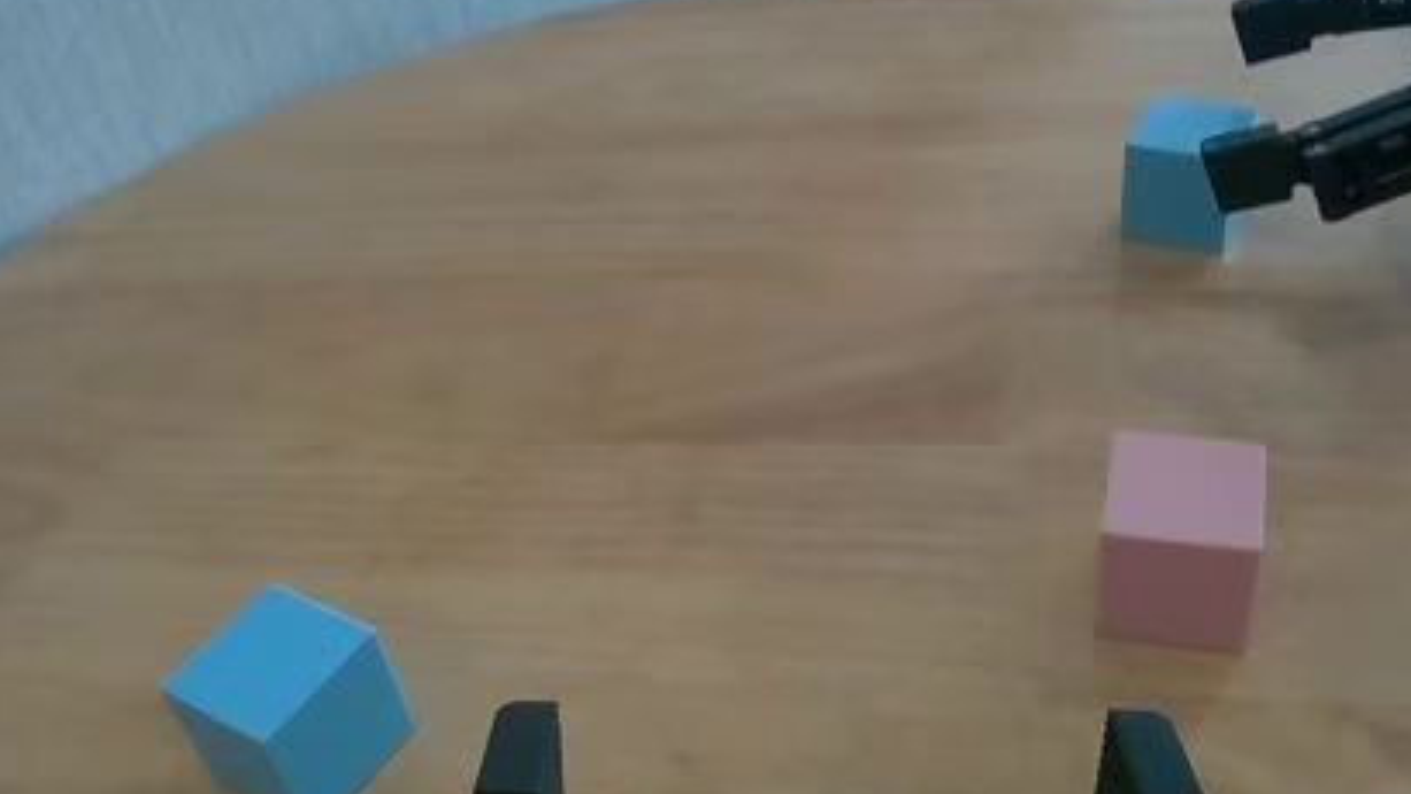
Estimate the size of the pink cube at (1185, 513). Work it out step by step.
Real span ≈ 4.2 cm
Endpoints: (1171, 645), (1194, 439)
Apparent span = √((1194 − 1171)² + (645 − 439)²) = 207 px
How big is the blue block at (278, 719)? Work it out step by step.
Real span ≈ 4.2 cm
Endpoints: (219, 779), (368, 630)
Apparent span = √((368 − 219)² + (779 − 630)²) = 211 px
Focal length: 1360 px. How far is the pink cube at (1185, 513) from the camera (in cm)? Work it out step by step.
Depth = focal length × real span / apparent span = 1360 × 4.2 / 207 = 27.6 cm
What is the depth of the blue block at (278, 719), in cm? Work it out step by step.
Depth = focal length × real span / apparent span = 1360 × 4.2 / 211 = 27.1 cm
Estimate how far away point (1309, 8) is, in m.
0.375
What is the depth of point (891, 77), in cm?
48.9
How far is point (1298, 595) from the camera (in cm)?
28.0
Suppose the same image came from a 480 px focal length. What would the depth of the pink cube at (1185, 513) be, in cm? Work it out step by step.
Depth = focal length × real span / apparent span = 480 × 4.2 / 207 = 9.7 cm
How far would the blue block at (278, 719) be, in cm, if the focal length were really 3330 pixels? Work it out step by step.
Depth = focal length × real span / apparent span = 3330 × 4.2 / 211 = 66.3 cm
